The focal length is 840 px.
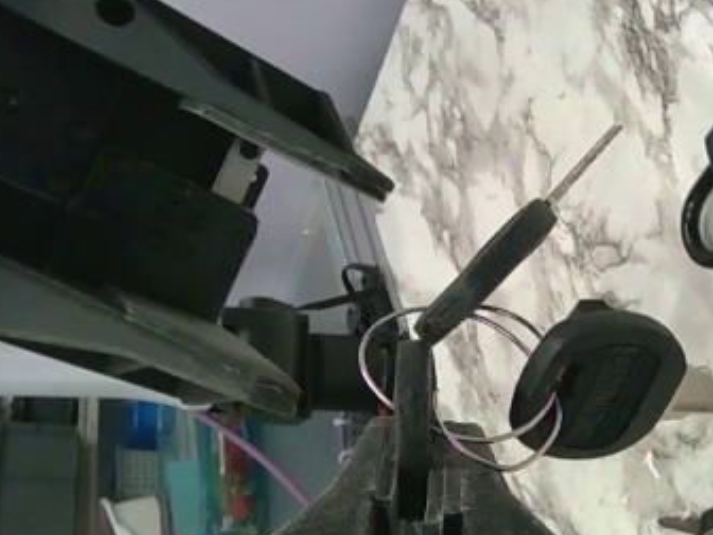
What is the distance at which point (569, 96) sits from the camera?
474 mm

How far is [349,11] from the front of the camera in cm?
77.5

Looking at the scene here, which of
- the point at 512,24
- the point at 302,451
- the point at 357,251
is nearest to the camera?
the point at 512,24

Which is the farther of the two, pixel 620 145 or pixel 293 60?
pixel 293 60

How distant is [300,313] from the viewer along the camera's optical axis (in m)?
0.641

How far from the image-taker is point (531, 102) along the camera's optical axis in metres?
0.513

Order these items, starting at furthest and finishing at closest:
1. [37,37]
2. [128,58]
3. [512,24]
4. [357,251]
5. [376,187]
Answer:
1. [357,251]
2. [512,24]
3. [37,37]
4. [128,58]
5. [376,187]

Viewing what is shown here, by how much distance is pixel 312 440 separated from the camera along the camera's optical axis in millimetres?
830

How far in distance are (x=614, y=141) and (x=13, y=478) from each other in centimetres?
201.5

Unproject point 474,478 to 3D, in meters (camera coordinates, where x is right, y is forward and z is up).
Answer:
(0.015, 0.106, -0.027)

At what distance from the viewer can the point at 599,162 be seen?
0.441m

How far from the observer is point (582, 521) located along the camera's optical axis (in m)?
0.422

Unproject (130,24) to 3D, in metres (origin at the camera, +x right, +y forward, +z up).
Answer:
(-0.053, 0.211, 0.057)

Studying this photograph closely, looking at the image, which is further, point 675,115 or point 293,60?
point 293,60

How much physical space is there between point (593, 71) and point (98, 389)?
39.2 centimetres

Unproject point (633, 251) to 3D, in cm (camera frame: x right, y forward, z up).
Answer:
(13.8, 40.5, 0.8)

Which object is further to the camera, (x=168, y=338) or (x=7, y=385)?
(x=7, y=385)

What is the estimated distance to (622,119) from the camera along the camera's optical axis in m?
0.424

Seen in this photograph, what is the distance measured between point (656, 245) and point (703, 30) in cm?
10.0

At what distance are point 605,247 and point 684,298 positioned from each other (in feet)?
0.221

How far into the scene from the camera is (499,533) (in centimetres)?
8.7

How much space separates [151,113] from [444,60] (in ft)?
1.416

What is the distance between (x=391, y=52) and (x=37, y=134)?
1.797 feet
